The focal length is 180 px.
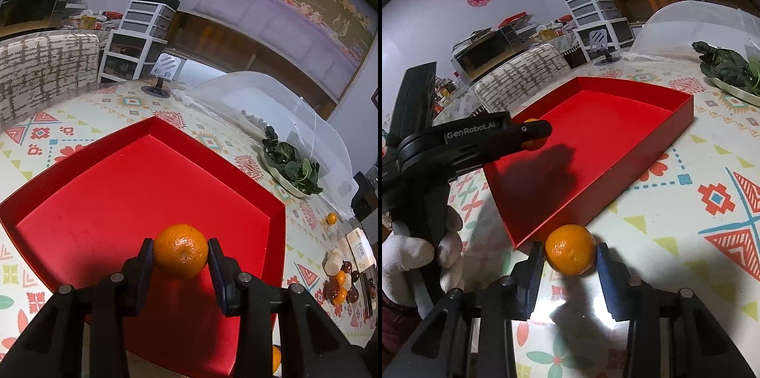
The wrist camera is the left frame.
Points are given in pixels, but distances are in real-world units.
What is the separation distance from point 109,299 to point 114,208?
0.360 feet

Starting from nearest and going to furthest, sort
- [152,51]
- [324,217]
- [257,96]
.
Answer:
[324,217], [257,96], [152,51]

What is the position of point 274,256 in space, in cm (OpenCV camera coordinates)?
(10.0, 7.6, 17.9)

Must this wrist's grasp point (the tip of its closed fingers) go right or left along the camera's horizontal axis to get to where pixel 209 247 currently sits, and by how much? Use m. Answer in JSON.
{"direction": "right", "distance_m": 0.019}

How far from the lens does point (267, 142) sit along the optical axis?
1.248ft

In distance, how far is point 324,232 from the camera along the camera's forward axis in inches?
13.03

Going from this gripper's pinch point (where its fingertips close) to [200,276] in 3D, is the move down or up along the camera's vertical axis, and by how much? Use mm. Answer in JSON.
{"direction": "down", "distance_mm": 40}

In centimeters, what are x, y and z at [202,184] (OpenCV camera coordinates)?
(1.8, -0.6, 23.7)

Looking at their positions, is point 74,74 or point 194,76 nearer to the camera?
point 74,74

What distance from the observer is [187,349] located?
3.88 inches

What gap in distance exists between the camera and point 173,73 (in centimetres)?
37.9

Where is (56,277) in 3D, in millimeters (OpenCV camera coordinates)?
(-99, 65, 95)

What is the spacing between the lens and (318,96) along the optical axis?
109.7cm

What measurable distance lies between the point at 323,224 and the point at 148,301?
44.3 cm

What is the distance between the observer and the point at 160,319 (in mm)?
110

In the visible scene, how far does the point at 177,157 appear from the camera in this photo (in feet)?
0.828

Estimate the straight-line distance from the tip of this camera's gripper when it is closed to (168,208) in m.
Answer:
0.064

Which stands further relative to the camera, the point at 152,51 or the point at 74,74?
the point at 152,51

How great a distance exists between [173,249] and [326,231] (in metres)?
0.433

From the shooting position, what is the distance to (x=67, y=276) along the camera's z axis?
0.330 ft

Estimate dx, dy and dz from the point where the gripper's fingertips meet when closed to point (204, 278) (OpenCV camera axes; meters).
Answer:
(0.021, 0.042, 0.021)

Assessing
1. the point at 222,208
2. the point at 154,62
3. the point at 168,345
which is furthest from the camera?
the point at 154,62

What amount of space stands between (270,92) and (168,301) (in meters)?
0.589

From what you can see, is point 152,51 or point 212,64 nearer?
point 152,51

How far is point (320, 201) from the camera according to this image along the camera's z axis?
44.6 centimetres

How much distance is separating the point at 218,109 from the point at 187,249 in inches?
16.89

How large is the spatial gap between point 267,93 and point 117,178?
0.519m
